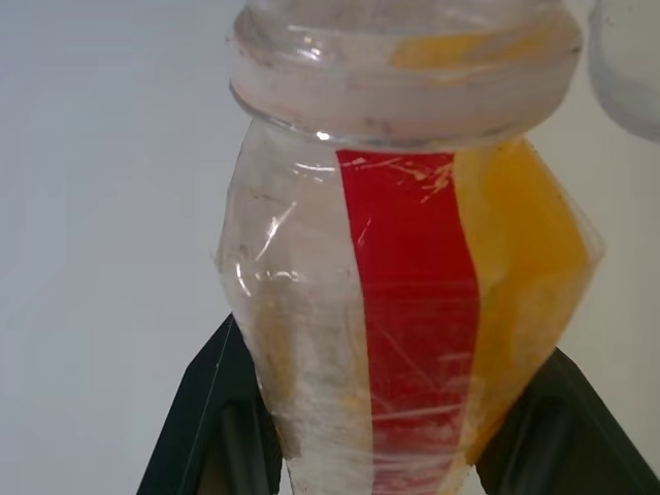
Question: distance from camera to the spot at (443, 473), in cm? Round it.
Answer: About 7 centimetres.

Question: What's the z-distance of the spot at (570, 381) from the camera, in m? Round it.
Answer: About 0.07 metres.

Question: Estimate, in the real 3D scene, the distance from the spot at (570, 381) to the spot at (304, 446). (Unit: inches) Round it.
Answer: About 2 inches.

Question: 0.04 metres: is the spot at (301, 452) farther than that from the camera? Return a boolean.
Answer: True

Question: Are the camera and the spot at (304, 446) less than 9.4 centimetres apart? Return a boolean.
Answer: True

